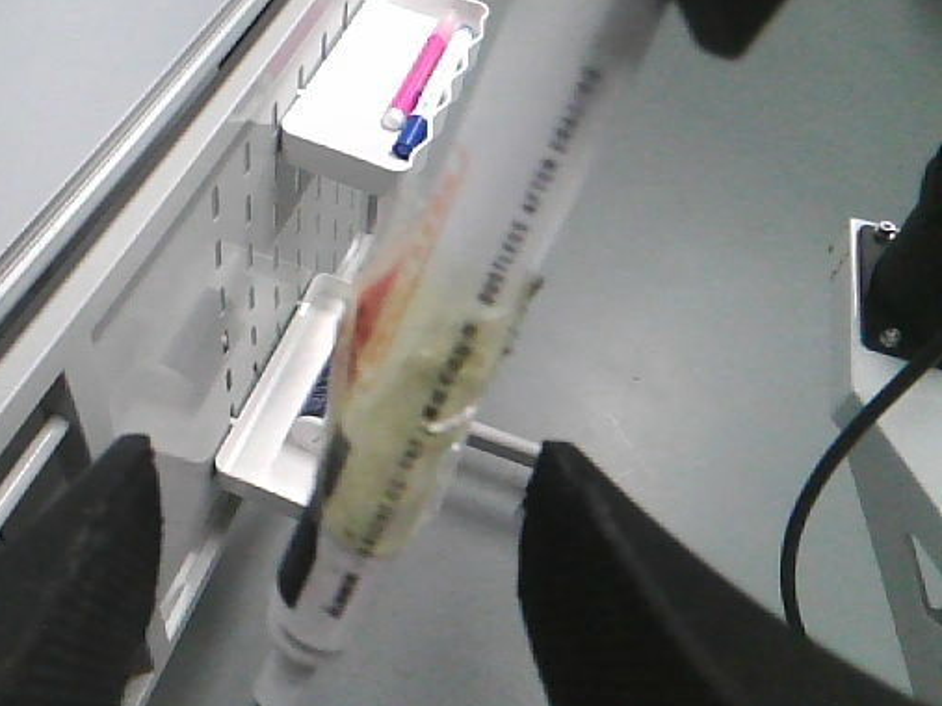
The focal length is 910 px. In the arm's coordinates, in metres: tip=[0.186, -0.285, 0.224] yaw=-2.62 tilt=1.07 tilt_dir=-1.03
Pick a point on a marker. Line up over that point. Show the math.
Marker: pixel (497, 261)
Going straight down, the gripper lands at: (344, 554)
Offset right in the image ≈ 0.017 m
Offset up in the image ≈ 0.018 m
Image right, in the arm's axes = (cos(yaw), sin(yaw)) = (cos(-2.62), sin(-2.62)) = (-0.867, -0.498)
Image up, in the arm's axes = (-sin(yaw), cos(yaw)) = (0.498, -0.867)
Move = offset right × image right + offset up × image up = 0.017 × (-0.867, -0.498) + 0.018 × (0.498, -0.867) = (-0.006, -0.024) m
Target = tip + move = (0.186, -0.285) + (-0.006, -0.024) = (0.180, -0.309) m
Length of the move = √((-0.006)² + (-0.024)²) = 0.025 m
Lined up to begin with (within 0.02 m)? 0.025 ≥ 0.02, so no
